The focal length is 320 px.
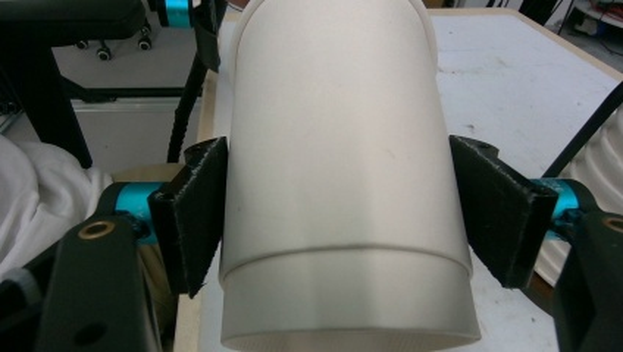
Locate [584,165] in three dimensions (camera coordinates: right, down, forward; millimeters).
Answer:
(148, -6, 171)

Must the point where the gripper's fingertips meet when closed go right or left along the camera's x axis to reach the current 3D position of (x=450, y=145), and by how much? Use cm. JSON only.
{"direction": "right", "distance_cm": 2.9}

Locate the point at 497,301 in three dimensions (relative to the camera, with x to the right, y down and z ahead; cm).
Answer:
(11.8, 8.0, 20.0)

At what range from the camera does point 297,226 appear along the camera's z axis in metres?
0.059

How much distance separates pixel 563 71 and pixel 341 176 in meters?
0.511

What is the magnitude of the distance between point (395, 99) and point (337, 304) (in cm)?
4.7

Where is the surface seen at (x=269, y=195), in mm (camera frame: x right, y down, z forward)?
(-8, 4, 65)

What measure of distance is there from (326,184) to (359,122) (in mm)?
16

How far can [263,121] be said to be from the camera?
7.4cm

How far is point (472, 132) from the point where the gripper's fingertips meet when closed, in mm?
264

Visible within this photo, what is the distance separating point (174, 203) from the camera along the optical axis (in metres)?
0.061

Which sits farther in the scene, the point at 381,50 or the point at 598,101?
the point at 598,101

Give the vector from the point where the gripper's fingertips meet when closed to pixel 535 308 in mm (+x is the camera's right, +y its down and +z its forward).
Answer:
(131, 77, 85)

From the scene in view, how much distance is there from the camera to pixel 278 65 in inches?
3.09

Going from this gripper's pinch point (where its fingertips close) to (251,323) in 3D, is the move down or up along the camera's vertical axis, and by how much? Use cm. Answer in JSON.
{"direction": "down", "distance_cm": 2.0}

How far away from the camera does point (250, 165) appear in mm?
71

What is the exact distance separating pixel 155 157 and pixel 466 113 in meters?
1.077

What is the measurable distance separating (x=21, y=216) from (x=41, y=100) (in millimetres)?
261

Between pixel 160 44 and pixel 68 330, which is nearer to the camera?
pixel 68 330

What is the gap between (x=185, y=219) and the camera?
65 millimetres

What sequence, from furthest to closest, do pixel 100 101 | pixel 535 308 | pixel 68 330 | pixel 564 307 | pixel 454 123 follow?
pixel 100 101 → pixel 454 123 → pixel 535 308 → pixel 564 307 → pixel 68 330

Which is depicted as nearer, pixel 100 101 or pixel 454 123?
pixel 454 123

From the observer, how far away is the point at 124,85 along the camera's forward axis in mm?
1460

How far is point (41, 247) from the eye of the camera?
23.5 centimetres

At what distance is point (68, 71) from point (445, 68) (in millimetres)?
1796

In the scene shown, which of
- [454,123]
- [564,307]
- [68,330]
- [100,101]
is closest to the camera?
[68,330]

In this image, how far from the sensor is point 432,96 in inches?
3.31
